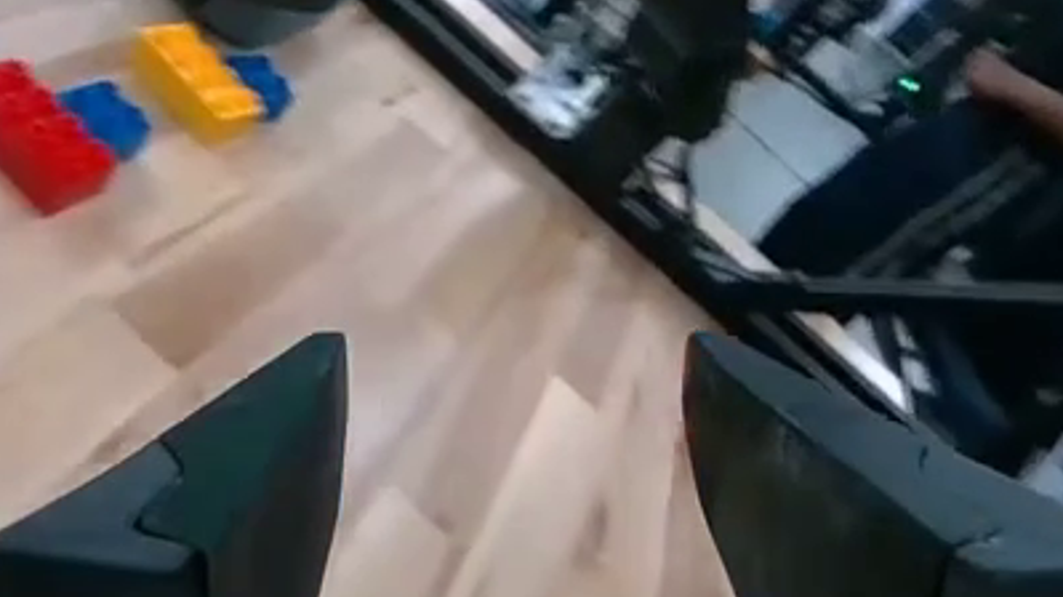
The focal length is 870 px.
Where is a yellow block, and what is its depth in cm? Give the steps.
Location: (182, 73)
Edges: (141, 29), (238, 135)
Size in the image = √((238 − 141)² + (135 − 29)²) = 144 px
Physical size ≈ 6.9 cm
Distance from the camera = focal length × physical size ÷ size in the image = 870 × 6.9 ÷ 144 = 41.7 cm
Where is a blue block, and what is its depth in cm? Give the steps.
Location: (94, 99)
Edges: (79, 86), (139, 146)
Size in the image = √((139 − 79)² + (146 − 86)²) = 85 px
Physical size ≈ 3.5 cm
Distance from the camera = focal length × physical size ÷ size in the image = 870 × 3.5 ÷ 85 = 35.8 cm
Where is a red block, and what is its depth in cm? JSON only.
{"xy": [33, 139], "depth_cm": 32.9}
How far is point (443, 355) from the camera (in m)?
0.42
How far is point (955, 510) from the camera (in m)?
0.06
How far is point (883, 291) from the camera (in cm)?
59.5
